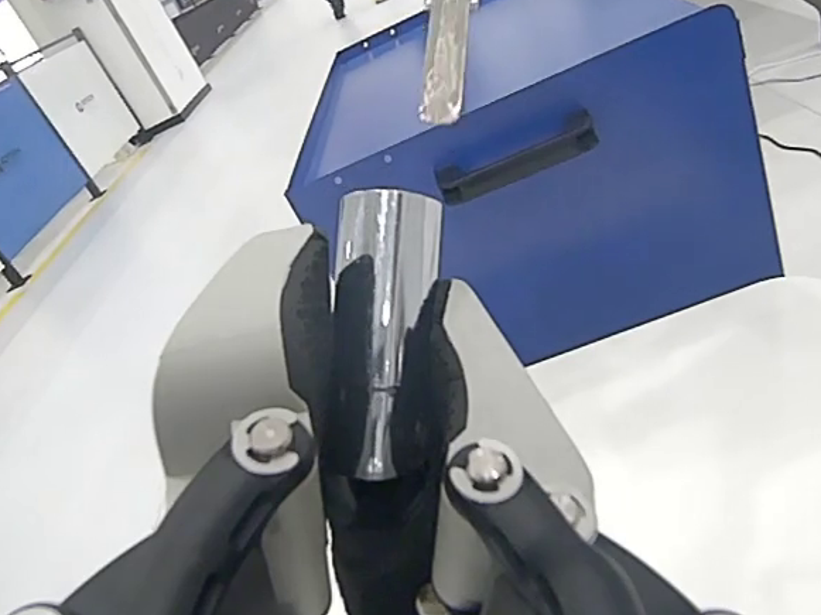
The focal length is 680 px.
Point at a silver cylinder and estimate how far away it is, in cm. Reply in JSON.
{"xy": [387, 226], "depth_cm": 11.9}
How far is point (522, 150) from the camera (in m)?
0.572
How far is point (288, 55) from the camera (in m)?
6.105
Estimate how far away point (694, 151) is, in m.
0.592
